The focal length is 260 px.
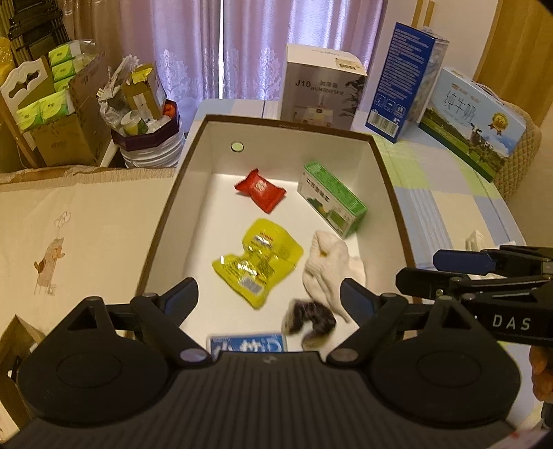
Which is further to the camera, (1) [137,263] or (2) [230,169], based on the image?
(1) [137,263]

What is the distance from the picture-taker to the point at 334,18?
100.3 centimetres

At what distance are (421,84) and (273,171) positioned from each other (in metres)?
0.384

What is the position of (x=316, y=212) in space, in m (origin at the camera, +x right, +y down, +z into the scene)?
(0.071, -0.010, 0.394)

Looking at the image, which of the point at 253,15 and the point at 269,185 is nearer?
the point at 269,185

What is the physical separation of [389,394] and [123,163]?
117.1cm

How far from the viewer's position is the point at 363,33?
41.53 inches

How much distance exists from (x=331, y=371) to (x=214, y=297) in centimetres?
26.5

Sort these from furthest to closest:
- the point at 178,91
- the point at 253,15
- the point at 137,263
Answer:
the point at 178,91 > the point at 253,15 > the point at 137,263

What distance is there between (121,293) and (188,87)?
4.152ft

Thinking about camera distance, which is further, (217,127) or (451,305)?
(217,127)

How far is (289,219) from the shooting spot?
1.253ft

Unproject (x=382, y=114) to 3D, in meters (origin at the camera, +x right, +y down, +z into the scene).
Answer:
(0.259, -0.243, 0.524)

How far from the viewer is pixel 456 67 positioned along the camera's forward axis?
0.561 metres

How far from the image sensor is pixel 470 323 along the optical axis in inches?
2.44

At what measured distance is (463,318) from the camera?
0.218ft

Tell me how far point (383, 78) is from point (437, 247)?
1.212ft

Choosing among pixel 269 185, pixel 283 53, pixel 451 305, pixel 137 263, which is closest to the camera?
pixel 451 305

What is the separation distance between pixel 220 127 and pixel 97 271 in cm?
52.6

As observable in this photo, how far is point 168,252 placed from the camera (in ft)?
0.811

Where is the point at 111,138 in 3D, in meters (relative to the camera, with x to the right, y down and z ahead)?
(-0.716, -0.363, 0.958)

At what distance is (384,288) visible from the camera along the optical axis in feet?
0.867

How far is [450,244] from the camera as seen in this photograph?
38.1 cm
